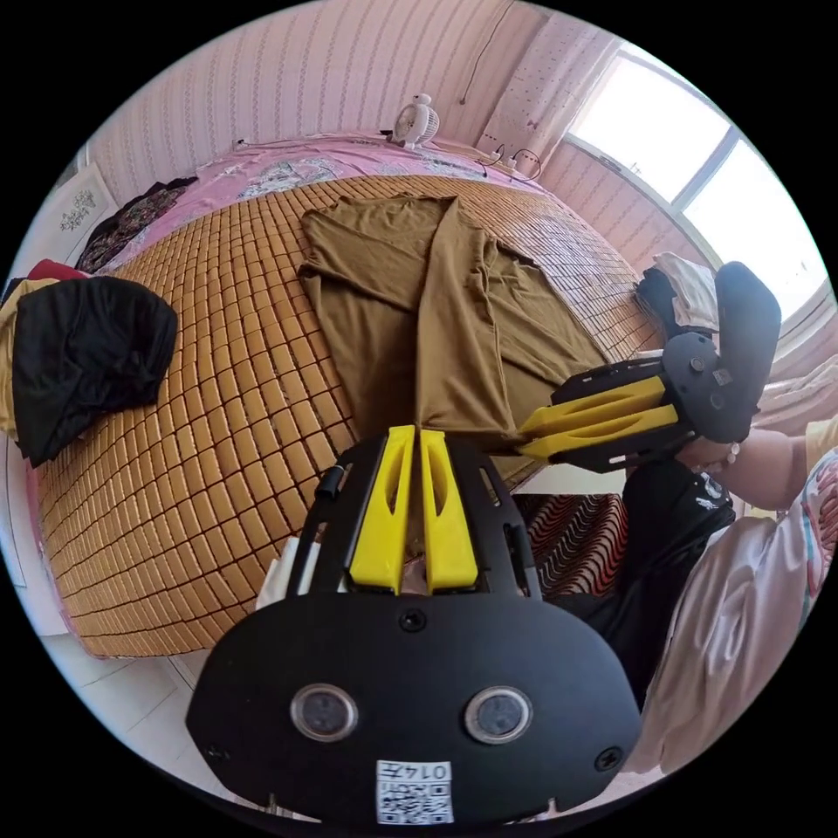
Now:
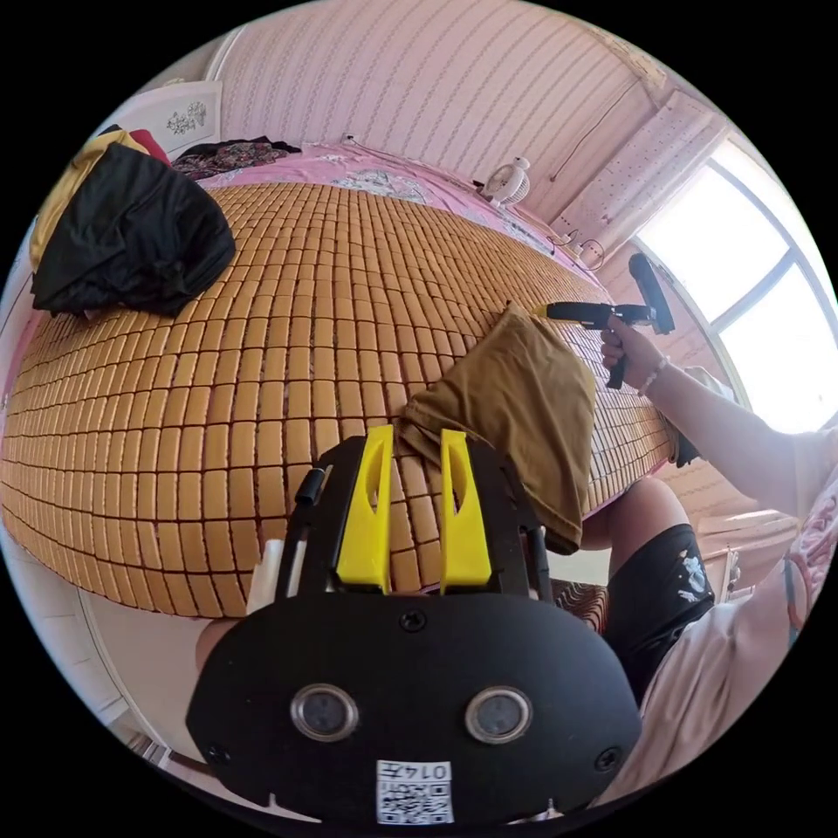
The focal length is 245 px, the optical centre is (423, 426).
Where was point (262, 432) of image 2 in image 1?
[268, 466]
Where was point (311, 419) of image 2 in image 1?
[302, 439]
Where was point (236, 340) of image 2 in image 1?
[215, 398]
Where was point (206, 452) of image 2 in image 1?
[233, 500]
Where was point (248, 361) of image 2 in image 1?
[232, 412]
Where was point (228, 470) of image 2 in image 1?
[256, 506]
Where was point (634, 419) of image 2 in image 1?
[610, 320]
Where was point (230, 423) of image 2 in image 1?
[241, 470]
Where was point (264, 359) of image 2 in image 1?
[244, 404]
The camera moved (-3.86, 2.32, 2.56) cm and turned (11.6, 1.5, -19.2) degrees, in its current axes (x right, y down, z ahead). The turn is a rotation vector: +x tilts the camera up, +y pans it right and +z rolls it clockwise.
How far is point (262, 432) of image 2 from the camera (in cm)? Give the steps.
In image 1: (268, 466)
Lens distortion: too large to triangulate
Estimated depth ≈ 18.6 cm
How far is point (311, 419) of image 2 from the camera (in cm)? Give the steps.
In image 1: (302, 439)
Lens distortion: too large to triangulate
Estimated depth ≈ 20.9 cm
